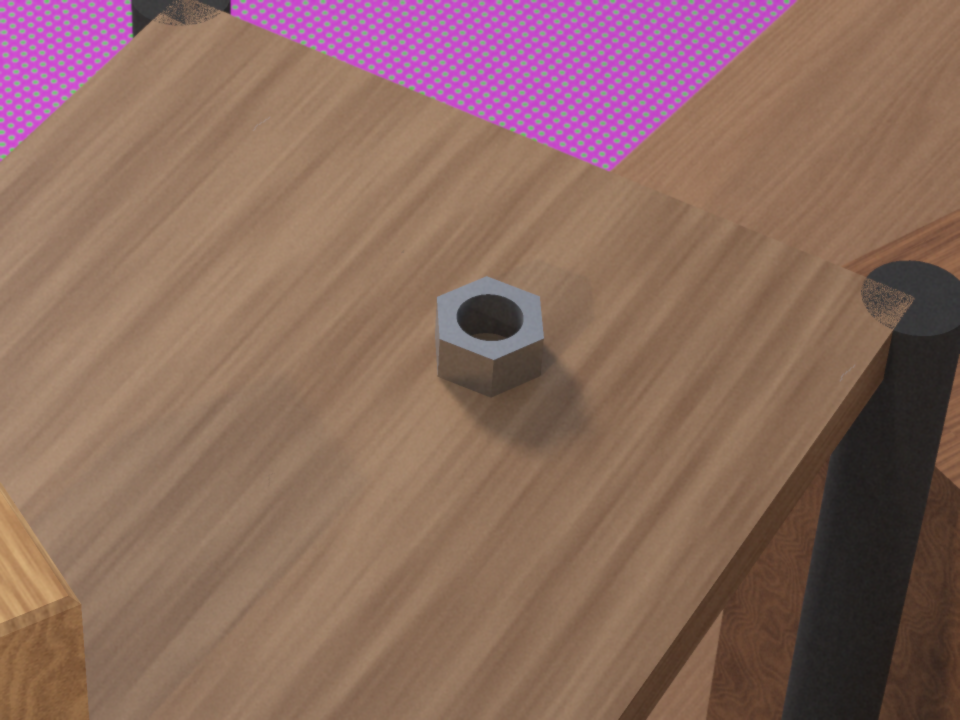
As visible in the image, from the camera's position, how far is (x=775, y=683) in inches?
29.53

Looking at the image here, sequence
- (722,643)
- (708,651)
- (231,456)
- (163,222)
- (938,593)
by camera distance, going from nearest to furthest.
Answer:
(231,456)
(163,222)
(938,593)
(722,643)
(708,651)

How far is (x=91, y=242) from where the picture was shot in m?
0.59

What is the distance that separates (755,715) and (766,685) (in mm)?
14

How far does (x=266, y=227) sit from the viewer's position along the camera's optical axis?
59.6 cm

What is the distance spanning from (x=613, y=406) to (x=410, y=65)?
198.6 centimetres

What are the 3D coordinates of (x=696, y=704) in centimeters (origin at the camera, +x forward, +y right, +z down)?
(93.6, 6.6, 10.5)

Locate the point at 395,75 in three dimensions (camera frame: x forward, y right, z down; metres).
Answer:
(2.525, -0.070, -0.235)

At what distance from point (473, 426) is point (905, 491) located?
10.3cm

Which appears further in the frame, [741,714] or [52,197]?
[741,714]

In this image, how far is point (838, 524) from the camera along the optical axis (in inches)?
24.68

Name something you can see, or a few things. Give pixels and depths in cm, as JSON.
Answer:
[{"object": "nut", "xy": [494, 317], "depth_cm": 57.5}]

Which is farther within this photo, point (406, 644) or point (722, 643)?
point (722, 643)

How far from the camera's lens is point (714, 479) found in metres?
0.56

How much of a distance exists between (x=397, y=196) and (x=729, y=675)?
21.3cm

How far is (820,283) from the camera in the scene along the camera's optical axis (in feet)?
1.94

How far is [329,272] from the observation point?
58.8 cm

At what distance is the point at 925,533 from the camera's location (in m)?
0.67
